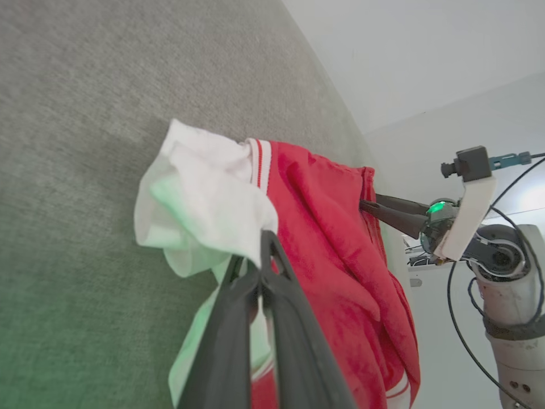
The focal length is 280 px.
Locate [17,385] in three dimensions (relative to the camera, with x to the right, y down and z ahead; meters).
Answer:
(-0.076, 0.054, 0.078)

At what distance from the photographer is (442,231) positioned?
12.74 inches

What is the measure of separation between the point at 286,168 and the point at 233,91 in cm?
6.1

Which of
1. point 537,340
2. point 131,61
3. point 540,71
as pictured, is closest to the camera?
point 131,61

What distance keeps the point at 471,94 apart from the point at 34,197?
837 mm

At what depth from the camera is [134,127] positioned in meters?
0.116

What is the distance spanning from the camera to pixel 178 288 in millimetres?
126

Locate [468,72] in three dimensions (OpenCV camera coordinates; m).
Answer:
(0.424, -0.286, 0.605)

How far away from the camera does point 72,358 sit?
0.091m

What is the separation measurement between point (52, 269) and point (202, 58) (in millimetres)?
128

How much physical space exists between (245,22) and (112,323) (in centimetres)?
20.7

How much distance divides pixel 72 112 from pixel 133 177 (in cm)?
3.2

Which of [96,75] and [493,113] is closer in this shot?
[96,75]

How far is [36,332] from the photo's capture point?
0.085 m

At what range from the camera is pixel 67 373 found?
0.089m

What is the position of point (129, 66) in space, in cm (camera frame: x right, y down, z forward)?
(-6.2, -6.0, 11.7)

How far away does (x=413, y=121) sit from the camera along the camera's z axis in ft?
2.491

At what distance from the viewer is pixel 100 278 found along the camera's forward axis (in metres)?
0.101

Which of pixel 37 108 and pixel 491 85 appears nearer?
pixel 37 108

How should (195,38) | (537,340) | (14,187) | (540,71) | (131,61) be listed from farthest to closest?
1. (540,71)
2. (537,340)
3. (195,38)
4. (131,61)
5. (14,187)

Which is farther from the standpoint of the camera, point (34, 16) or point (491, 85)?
point (491, 85)

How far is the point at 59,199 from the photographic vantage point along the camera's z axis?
3.63 inches

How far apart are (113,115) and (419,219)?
13.08 inches
